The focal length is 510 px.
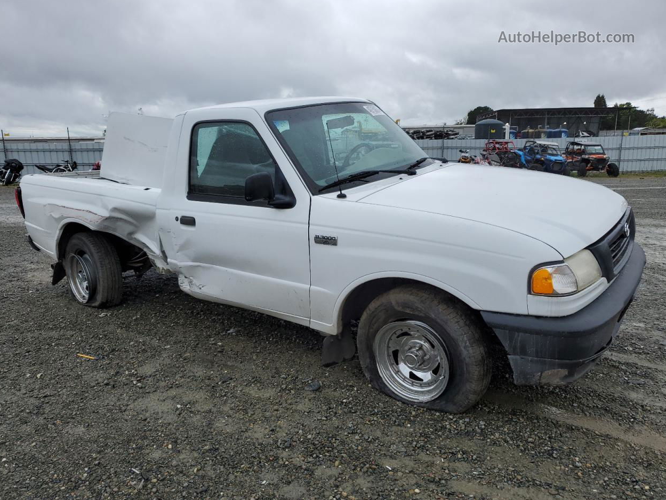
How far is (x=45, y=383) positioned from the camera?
3852 mm

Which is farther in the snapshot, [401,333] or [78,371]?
[78,371]

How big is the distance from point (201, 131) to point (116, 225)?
4.69 feet

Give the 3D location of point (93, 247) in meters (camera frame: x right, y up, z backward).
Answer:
(-2.42, 0.02, -5.13)

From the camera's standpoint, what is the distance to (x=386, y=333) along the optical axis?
10.7ft

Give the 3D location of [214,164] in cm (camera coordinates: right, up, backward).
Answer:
(-92, 66, -396)

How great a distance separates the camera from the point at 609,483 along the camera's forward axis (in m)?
2.57

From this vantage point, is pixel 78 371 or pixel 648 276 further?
pixel 648 276

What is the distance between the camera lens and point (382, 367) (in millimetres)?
3391

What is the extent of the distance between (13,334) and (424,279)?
408 centimetres

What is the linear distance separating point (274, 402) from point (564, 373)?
6.04 feet

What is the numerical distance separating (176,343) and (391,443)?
2350 millimetres

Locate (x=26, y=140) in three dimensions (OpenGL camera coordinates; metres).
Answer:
(-22.92, 8.21, -37.94)

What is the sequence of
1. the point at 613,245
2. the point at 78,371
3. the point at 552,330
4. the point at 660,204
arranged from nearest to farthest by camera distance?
the point at 552,330 → the point at 613,245 → the point at 78,371 → the point at 660,204

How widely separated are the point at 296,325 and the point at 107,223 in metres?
2.03

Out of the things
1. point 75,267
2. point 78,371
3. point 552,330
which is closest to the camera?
point 552,330

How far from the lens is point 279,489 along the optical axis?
2.64 metres

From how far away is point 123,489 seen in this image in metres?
2.67

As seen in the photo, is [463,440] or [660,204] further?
[660,204]

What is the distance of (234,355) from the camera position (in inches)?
166

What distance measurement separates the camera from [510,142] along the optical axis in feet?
83.9

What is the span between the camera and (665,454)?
2768 mm

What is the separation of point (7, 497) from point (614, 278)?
3.56 meters
